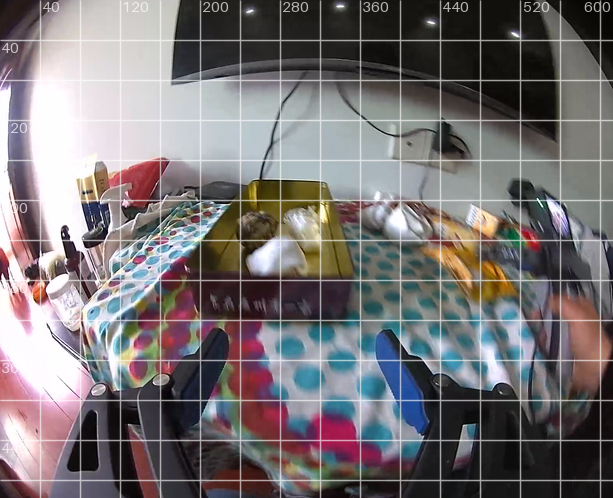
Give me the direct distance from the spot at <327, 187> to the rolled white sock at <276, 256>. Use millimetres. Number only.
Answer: 248
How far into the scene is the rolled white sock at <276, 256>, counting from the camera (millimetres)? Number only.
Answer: 232
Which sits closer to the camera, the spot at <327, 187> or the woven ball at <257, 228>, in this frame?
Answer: woven ball at <257, 228>
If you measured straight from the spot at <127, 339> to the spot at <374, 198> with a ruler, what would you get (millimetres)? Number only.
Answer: 562
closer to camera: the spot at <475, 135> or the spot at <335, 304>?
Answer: spot at <335, 304>
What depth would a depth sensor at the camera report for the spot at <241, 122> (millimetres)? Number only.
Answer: 519
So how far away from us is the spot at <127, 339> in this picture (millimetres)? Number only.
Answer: 172
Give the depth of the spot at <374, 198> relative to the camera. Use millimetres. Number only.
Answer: 565
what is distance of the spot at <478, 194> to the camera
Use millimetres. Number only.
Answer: 501
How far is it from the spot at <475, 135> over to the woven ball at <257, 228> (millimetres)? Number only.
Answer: 562
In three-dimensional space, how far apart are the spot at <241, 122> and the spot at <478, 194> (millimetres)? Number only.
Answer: 632
